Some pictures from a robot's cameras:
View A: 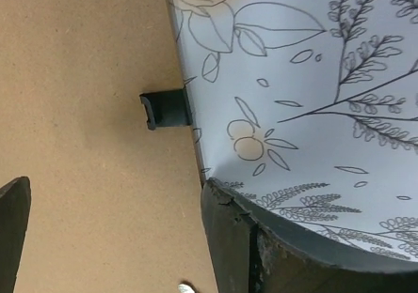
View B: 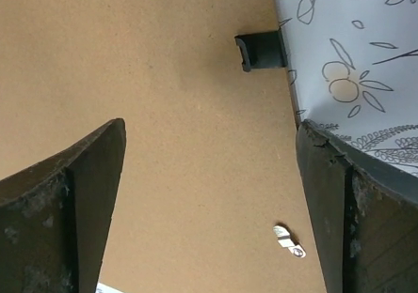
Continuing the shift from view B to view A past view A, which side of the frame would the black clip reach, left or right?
left

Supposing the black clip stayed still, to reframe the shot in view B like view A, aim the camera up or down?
up

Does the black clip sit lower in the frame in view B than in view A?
no

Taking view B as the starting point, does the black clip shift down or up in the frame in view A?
down

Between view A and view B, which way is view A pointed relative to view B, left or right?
right

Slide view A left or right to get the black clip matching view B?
right

